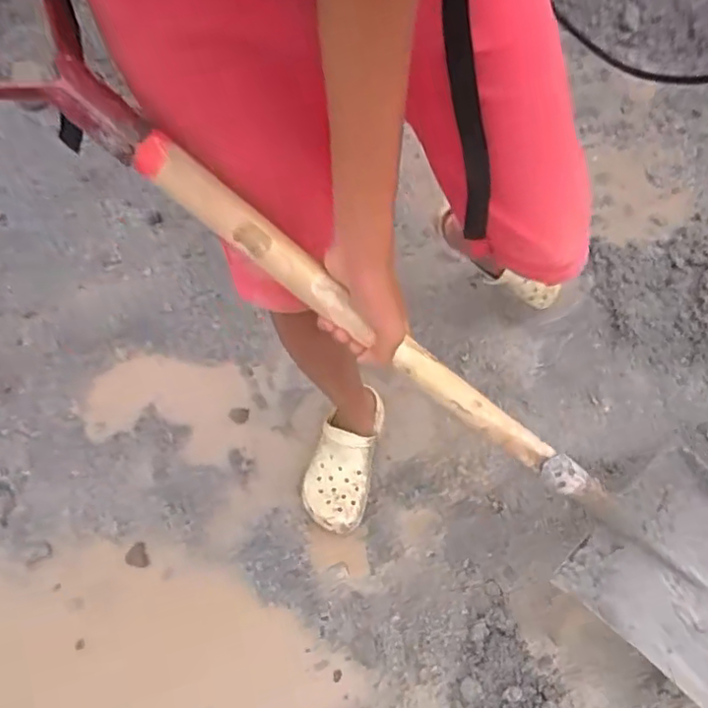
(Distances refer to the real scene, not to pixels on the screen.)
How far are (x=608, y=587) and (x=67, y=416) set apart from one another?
0.949 m

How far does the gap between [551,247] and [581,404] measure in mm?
575

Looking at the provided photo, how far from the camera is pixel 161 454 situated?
1.099 meters

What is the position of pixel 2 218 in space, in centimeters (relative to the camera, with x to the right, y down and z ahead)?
(-64.6, -23.0, 136.6)

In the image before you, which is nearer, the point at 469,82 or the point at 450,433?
the point at 469,82

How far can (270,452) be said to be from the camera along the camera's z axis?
42.72 inches

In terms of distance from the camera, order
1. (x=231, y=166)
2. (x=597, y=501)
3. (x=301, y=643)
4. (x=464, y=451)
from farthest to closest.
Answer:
(x=464, y=451) → (x=301, y=643) → (x=597, y=501) → (x=231, y=166)

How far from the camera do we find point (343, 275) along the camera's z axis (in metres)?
0.522

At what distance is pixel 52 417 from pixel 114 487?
0.599 feet

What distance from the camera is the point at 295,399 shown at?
1133 mm

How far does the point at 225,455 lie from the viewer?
1087mm

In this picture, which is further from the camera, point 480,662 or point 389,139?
point 480,662

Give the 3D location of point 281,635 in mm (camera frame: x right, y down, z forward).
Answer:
(-111, 442, 911)

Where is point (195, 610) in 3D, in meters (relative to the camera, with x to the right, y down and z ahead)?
(-0.243, 0.407, 0.945)

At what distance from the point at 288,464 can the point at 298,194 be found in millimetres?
642

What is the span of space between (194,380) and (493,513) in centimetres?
59.1

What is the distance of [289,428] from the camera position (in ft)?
3.632

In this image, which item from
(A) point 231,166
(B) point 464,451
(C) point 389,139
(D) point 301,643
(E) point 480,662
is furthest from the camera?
(B) point 464,451

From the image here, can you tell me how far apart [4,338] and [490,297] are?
889 millimetres

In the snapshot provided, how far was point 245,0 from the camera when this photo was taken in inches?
18.06

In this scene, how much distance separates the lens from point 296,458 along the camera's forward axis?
3.520 feet

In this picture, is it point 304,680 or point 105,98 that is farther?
point 304,680

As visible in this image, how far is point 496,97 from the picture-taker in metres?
0.525
